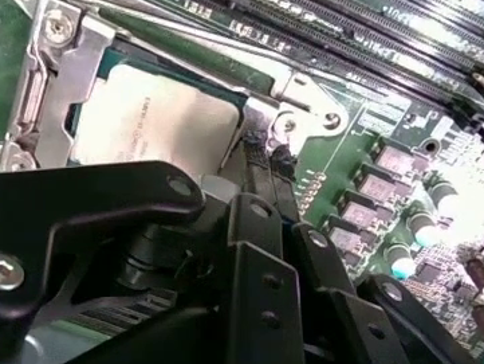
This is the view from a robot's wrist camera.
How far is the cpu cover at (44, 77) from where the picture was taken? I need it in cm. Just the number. 15.0
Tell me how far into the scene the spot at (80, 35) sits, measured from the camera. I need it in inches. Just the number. 5.7
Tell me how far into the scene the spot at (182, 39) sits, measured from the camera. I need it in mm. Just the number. 149
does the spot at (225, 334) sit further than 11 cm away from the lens No.
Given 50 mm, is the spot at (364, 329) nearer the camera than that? No.
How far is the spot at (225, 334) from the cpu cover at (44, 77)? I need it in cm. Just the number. 10.5
